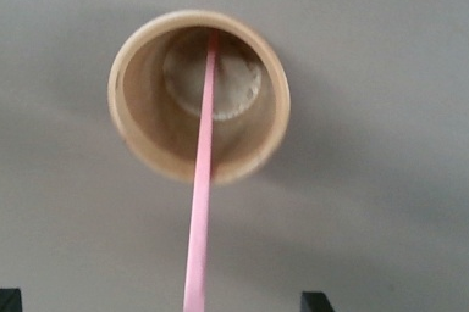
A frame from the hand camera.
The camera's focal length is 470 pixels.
how far ahead along the gripper direction is the tan cup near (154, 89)
=> Approximately 12.7 cm.
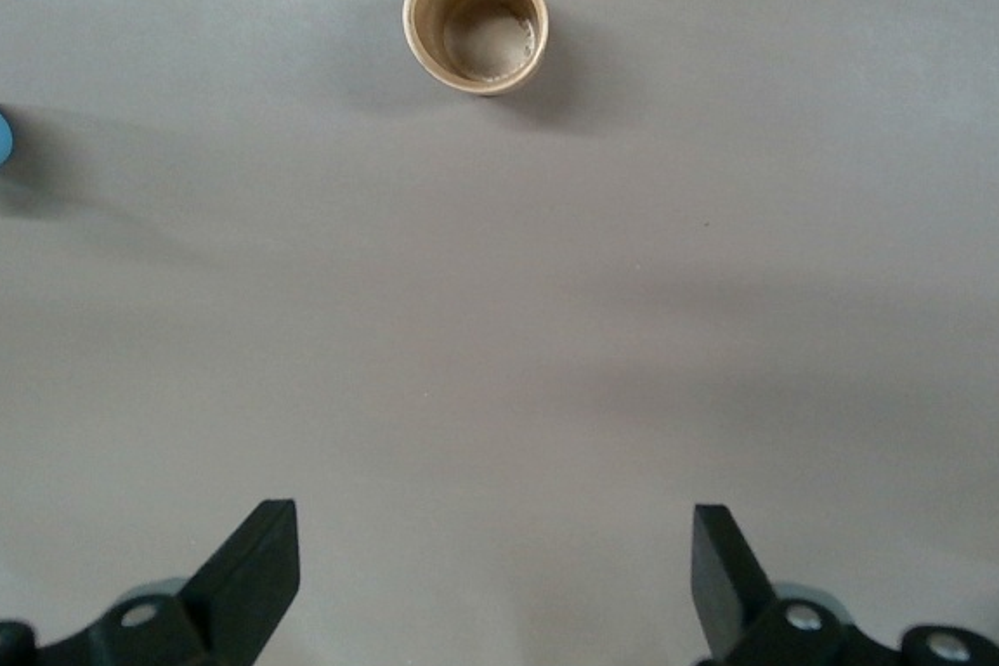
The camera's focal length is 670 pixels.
how far ahead along the gripper direction is the tan cup
=> Approximately 34.1 cm.
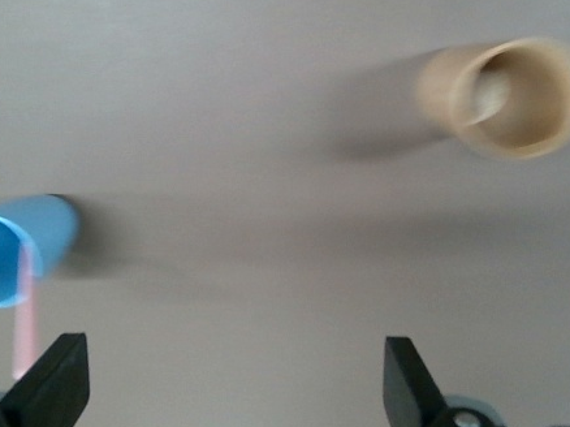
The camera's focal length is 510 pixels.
how far ahead along the gripper direction is the tan cup
=> Approximately 27.0 cm.
